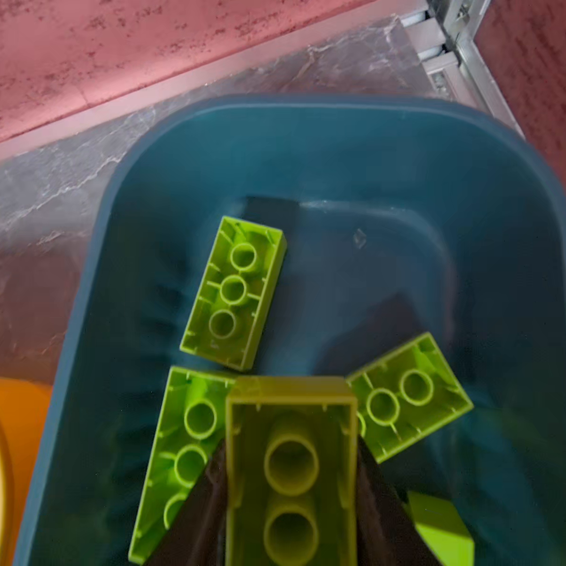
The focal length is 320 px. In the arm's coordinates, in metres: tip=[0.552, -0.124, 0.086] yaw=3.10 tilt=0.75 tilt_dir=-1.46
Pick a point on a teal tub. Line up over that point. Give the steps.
Teal tub: at (328, 106)
Spot straight below the gripper: (281, 456)
Gap right in the picture ≈ 0.018 m
Gap up in the picture ≈ 0.112 m
Picture right, in the arm's axes = (cos(yaw), sin(yaw)) = (cos(3.10), sin(3.10)) = (-0.999, 0.042)
Picture up, in the arm's axes = (-sin(yaw), cos(yaw)) = (-0.042, -0.999)
Move = gap right · picture right + gap up · picture up = 0.018 · (-0.999, 0.042) + 0.112 · (-0.042, -0.999) = (-0.023, -0.111) m
Target = tip + move = (0.552, -0.124) + (-0.023, -0.111) = (0.529, -0.235) m
Length of the move = √((-0.023)² + (-0.111)²) = 0.113 m
Already lined up (within 0.02 m)? 0.113 ≥ 0.02, so no
